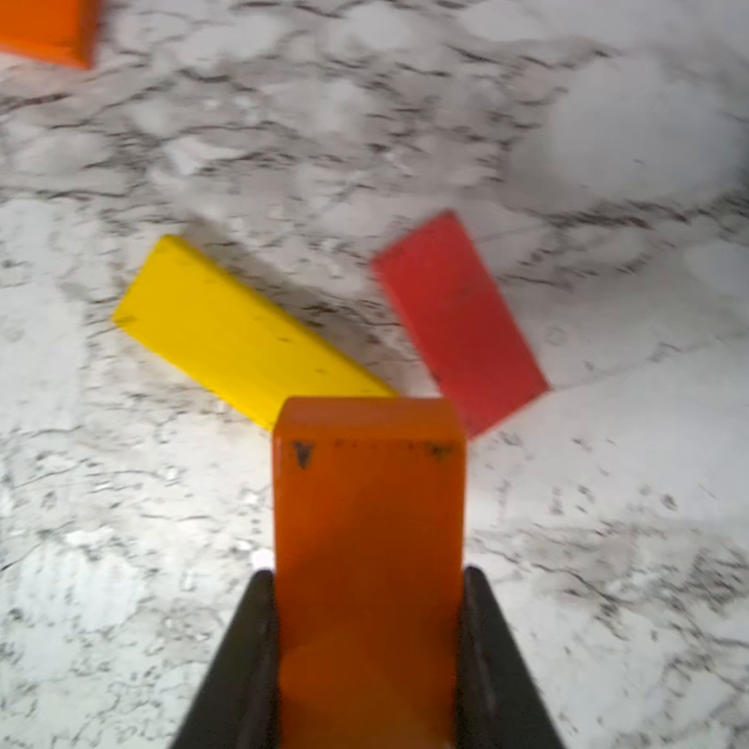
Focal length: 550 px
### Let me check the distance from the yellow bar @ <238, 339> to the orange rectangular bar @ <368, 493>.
95 mm.

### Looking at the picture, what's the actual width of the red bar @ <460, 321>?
30 mm.

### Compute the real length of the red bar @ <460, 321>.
60 mm.

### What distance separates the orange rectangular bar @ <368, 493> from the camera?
77 mm.

